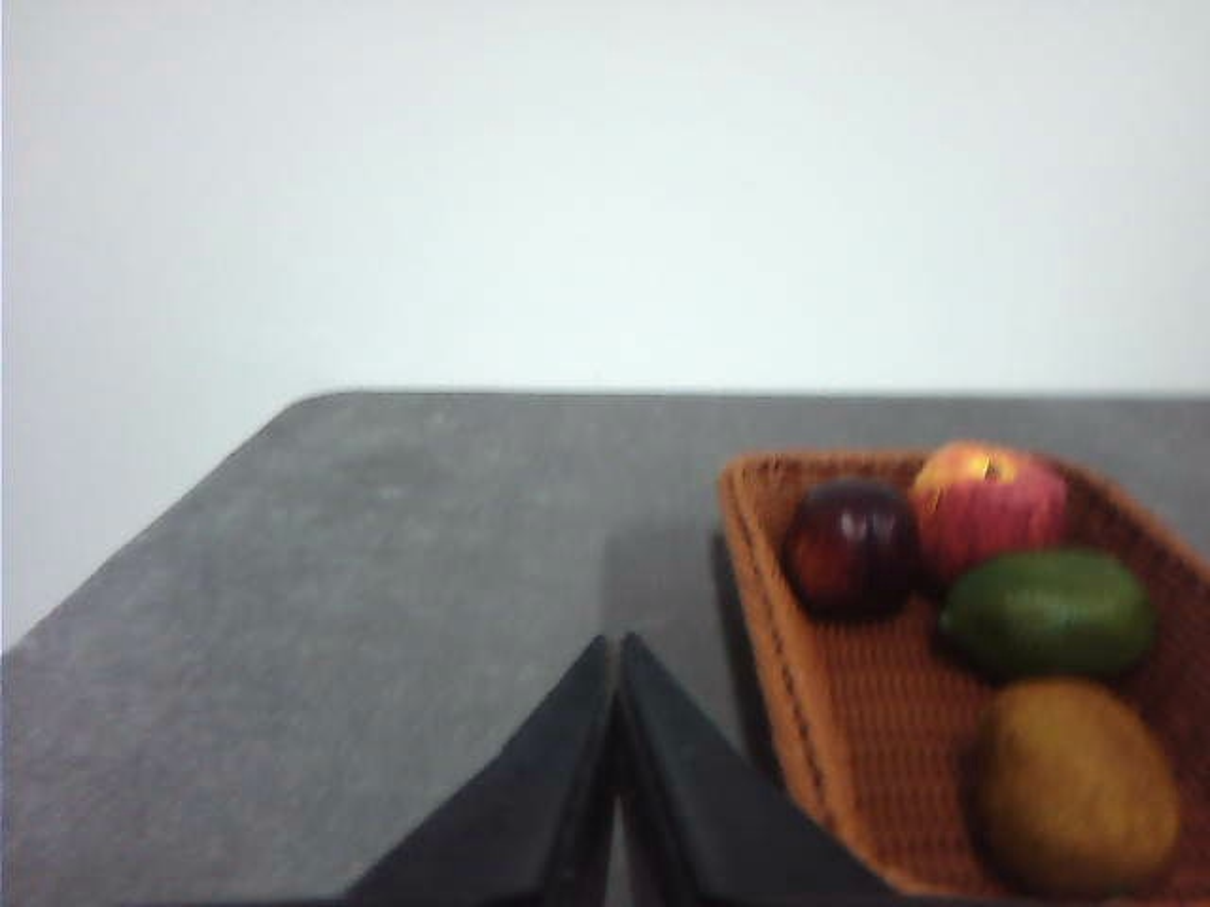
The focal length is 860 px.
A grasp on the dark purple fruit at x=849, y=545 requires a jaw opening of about 5.8 centimetres.
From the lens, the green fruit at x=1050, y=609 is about 33.9 centimetres away.
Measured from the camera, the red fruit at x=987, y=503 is 38.6 centimetres away.
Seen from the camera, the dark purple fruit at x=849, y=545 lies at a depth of 38.2 centimetres.
